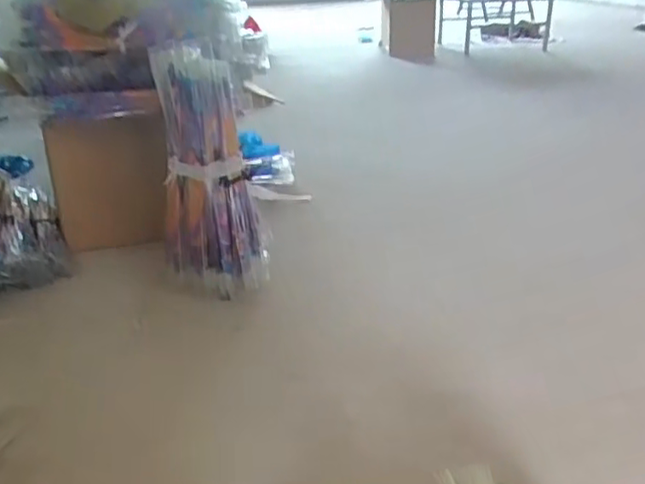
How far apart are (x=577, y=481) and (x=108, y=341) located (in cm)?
114.5

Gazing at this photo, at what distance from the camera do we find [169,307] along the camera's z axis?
1783 millimetres

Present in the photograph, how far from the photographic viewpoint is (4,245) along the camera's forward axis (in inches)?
71.45

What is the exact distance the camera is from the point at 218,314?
1782 millimetres

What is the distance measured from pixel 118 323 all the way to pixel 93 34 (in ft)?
2.671

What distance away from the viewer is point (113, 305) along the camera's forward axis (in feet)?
5.774

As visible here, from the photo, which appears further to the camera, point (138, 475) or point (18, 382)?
point (18, 382)

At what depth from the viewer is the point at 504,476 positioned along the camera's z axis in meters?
1.209

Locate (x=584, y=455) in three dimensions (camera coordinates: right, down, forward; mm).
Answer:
(567, 461, 1412)

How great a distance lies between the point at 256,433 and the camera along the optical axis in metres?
1.383

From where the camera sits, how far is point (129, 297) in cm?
177.9

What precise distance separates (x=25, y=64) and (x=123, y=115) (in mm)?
276

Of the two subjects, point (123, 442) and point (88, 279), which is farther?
point (88, 279)

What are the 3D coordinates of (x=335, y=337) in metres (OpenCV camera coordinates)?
(0.037, 0.273, 1.878)

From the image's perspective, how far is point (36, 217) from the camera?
7.004ft

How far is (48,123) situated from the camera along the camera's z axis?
1.921 metres

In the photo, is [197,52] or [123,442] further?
[197,52]

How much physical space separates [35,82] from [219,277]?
729 millimetres

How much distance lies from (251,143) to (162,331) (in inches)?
46.66

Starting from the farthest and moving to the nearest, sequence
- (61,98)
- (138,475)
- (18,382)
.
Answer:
(61,98)
(18,382)
(138,475)

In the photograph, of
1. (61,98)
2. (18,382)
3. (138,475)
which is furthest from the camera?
(61,98)

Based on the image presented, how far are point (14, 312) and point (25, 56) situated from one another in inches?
26.27

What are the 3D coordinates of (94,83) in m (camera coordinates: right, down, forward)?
(-0.656, -0.454, 1.878)
